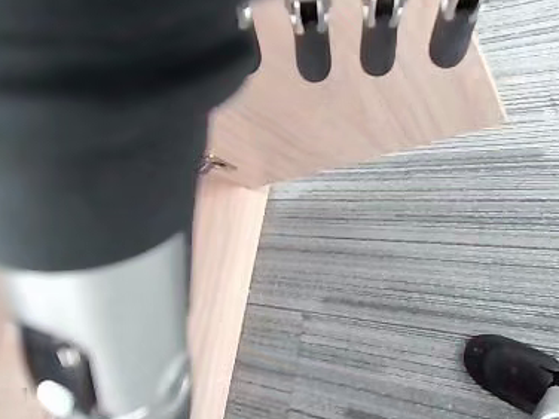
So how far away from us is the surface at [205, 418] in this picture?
The surface at [205, 418] sits about 25.7 inches away.
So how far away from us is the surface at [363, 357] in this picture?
The surface at [363, 357] sits about 23.7 inches away.
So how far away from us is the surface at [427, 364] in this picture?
The surface at [427, 364] sits about 22.2 inches away.
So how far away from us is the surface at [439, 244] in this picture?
The surface at [439, 244] sits about 23.5 inches away.
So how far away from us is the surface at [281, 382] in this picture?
The surface at [281, 382] sits about 25.3 inches away.
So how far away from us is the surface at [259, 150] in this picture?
The surface at [259, 150] sits about 25.6 inches away.
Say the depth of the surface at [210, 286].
It's 26.6 inches away.
